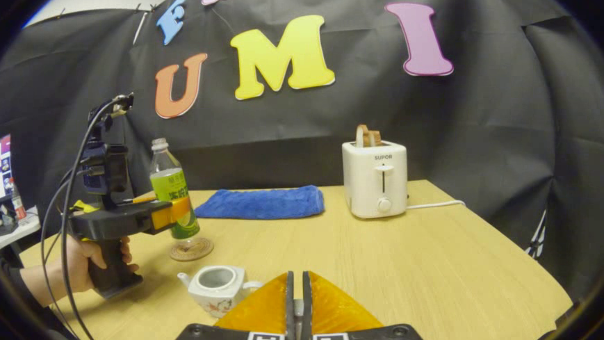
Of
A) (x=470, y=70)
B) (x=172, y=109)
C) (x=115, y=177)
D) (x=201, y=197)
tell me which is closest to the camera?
(x=115, y=177)

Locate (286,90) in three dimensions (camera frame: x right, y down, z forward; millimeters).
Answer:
(-52, -298, 688)

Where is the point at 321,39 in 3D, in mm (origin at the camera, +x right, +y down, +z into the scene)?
(63, -488, 611)

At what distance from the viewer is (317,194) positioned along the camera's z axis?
0.591 metres

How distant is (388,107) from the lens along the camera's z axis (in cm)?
59.6

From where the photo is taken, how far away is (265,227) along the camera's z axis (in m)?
0.461

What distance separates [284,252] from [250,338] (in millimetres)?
304

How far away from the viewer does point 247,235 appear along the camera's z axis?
0.427m

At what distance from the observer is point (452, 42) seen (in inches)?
17.33

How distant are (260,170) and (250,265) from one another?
1.572 feet

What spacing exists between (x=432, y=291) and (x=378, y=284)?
0.247ft

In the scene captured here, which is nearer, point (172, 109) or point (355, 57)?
point (355, 57)

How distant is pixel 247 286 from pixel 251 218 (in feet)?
1.076

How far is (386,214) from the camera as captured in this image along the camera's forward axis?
443 millimetres

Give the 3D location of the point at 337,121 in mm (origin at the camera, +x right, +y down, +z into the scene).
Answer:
(107, -168, 655)

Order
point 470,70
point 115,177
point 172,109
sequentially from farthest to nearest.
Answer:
point 172,109, point 470,70, point 115,177

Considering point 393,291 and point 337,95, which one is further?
point 337,95

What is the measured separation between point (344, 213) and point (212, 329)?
0.462 metres

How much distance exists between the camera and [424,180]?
658 millimetres

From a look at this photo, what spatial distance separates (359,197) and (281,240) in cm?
18.9

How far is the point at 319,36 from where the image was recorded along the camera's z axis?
2.001 ft

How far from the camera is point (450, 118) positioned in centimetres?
53.9
